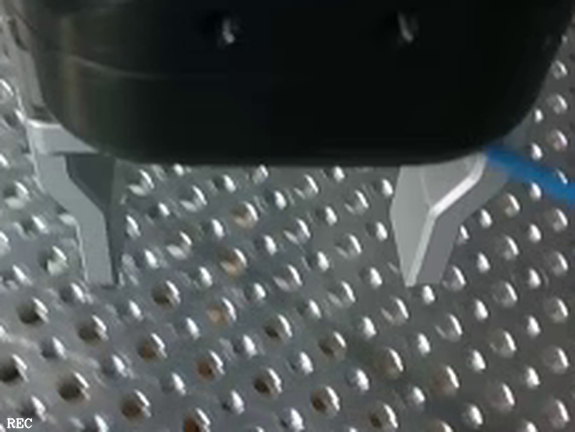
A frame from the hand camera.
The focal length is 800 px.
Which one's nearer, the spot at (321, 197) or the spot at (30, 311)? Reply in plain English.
The spot at (30, 311) is in front.
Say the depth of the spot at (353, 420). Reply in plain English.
Its depth is about 26.9 centimetres.
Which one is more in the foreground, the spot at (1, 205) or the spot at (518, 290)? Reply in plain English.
The closer one is the spot at (1, 205).
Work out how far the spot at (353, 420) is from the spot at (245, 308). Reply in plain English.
Looks like 5.1 centimetres.
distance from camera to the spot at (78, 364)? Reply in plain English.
The spot at (78, 364) sits about 25.2 centimetres away.
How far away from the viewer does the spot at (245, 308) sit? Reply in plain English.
About 27.7 centimetres from the camera.
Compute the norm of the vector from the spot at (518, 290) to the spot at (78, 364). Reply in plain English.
I'd say 16.4 centimetres.
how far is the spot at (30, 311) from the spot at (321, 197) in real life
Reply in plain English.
Approximately 11.6 centimetres.
